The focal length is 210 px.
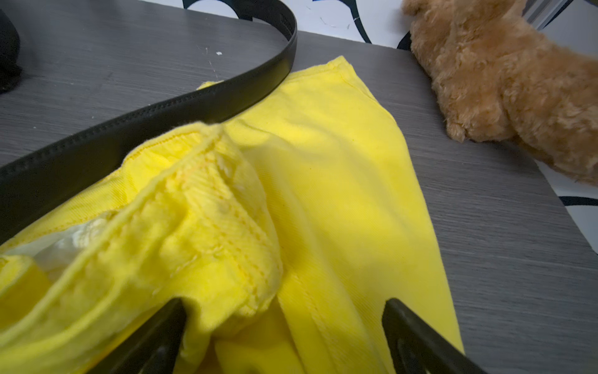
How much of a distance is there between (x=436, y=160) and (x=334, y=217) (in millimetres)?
144

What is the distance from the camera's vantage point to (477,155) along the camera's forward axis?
0.23 metres

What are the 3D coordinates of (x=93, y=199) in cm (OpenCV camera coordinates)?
(-14.5, 0.7, 15.4)

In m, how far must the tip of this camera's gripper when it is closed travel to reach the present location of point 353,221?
0.08

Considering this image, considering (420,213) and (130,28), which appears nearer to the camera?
(420,213)

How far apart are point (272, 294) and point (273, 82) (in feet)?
0.70

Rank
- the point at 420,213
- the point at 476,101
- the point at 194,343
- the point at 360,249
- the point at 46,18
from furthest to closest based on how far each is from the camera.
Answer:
the point at 46,18 > the point at 476,101 > the point at 420,213 > the point at 360,249 > the point at 194,343

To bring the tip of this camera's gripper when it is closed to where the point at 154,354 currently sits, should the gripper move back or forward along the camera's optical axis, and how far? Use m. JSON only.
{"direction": "back", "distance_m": 0.027}

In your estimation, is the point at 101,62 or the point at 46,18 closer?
the point at 101,62

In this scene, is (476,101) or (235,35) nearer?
(476,101)

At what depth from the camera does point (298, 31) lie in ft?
1.15

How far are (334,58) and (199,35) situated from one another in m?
0.20

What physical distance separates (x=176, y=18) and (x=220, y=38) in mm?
94

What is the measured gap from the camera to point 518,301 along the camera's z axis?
0.15 m

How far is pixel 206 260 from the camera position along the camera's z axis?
91 mm

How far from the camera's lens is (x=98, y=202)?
6.04 inches

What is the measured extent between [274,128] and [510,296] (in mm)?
225

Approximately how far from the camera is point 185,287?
0.296 ft

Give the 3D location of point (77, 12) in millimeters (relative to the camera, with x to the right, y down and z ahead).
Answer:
(-320, -248, 316)

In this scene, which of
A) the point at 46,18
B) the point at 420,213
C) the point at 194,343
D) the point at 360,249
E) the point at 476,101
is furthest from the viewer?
the point at 46,18

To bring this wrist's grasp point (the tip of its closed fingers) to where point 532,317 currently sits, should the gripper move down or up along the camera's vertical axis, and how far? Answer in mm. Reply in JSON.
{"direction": "down", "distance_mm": 34}

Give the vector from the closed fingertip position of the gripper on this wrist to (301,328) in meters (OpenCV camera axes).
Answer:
(0.006, 0.021, 0.020)

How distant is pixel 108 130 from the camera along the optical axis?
150 mm

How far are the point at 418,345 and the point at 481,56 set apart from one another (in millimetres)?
273

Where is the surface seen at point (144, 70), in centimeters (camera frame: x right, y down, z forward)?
(-17.4, -13.2, 25.1)

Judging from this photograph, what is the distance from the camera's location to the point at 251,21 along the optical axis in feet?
1.17

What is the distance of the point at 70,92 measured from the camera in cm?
22.0
